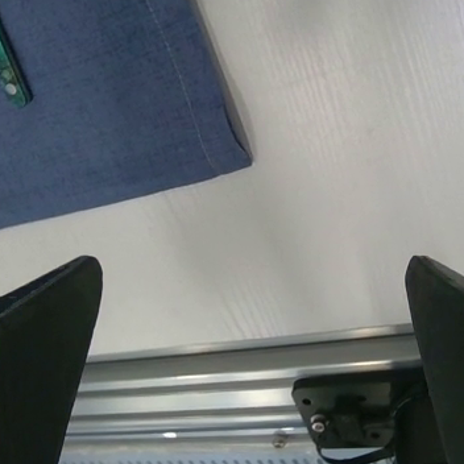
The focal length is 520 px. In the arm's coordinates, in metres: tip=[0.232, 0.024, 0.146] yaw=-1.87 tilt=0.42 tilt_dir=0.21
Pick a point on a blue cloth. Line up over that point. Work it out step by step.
Blue cloth: pixel (123, 121)
Going straight down, the gripper lands at: (311, 110)
Gap right in the image: about -0.104 m
Gap up in the image: about -0.015 m
Image right, in the arm's axes = (cos(yaw), sin(yaw)) = (cos(-1.87), sin(-1.87)) = (-0.295, -0.956)
Image up, in the arm's axes = (-sin(yaw), cos(yaw)) = (0.956, -0.295)
Move = gap right * image right + gap up * image up = -0.104 * (-0.295, -0.956) + (-0.015) * (0.956, -0.295) = (0.016, 0.104) m
Goal = tip + move = (0.232, 0.024) + (0.016, 0.104) = (0.248, 0.128) m
Distance to move = sqrt(0.016^2 + 0.104^2) = 0.105 m
Already lined up (within 0.02 m)? 0.105 >= 0.02, so no
